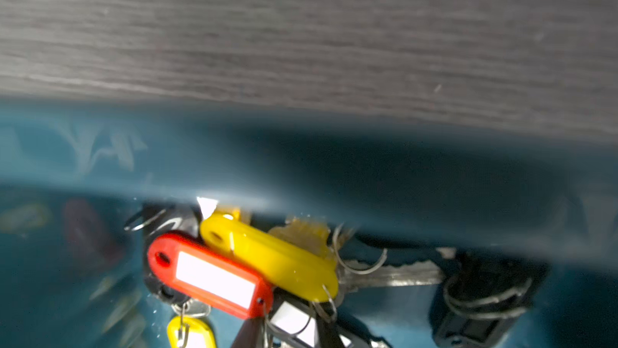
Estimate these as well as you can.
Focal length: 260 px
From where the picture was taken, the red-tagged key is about 3.4 in away.
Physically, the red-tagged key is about 1.8 in in length.
